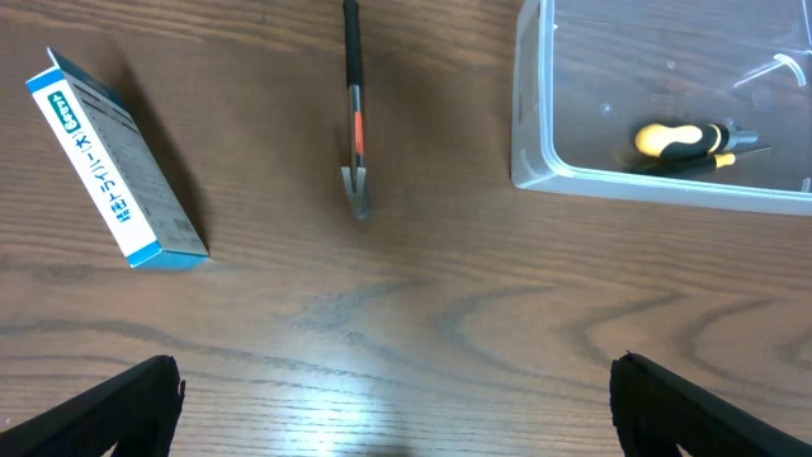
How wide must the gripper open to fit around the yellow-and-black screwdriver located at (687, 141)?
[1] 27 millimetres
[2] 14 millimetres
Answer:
1
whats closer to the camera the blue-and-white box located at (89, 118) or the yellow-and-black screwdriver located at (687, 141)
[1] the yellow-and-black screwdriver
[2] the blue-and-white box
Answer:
2
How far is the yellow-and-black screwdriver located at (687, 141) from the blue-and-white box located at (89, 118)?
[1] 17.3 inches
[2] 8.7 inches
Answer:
1
